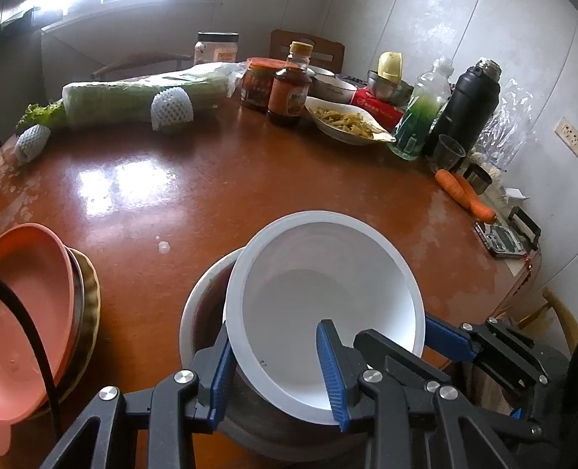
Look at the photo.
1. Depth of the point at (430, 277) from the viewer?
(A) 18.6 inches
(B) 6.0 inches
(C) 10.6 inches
(C) 10.6 inches
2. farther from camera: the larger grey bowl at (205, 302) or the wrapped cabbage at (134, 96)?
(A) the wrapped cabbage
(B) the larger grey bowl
(A) the wrapped cabbage
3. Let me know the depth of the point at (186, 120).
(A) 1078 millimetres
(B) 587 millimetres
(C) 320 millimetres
(C) 320 millimetres
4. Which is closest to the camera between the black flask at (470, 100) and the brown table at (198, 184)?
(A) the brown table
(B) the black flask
(A) the brown table
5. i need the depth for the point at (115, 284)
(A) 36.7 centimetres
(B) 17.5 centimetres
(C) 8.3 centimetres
(B) 17.5 centimetres
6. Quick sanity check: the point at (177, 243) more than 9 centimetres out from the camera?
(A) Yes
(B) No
(A) Yes
